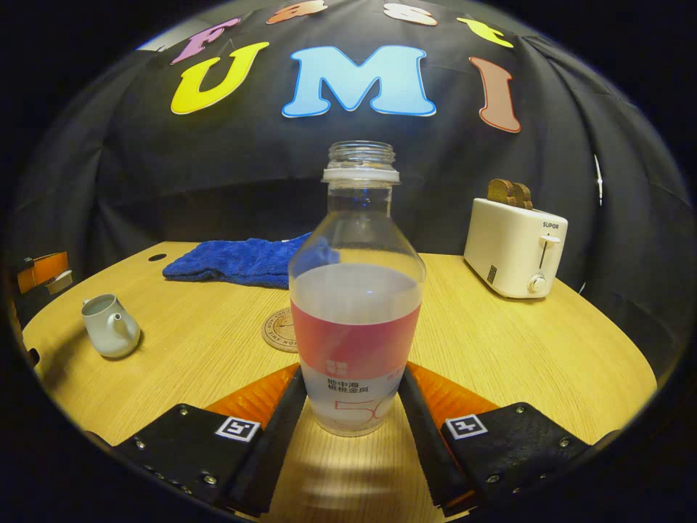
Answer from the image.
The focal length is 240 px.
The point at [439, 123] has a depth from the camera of 42 centimetres.
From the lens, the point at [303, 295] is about 9 centimetres away.
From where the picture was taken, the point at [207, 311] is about 28 centimetres away.
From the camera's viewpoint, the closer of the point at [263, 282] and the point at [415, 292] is the point at [415, 292].
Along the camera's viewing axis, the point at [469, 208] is 49 centimetres out.
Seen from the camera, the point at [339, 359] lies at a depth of 9 centimetres.
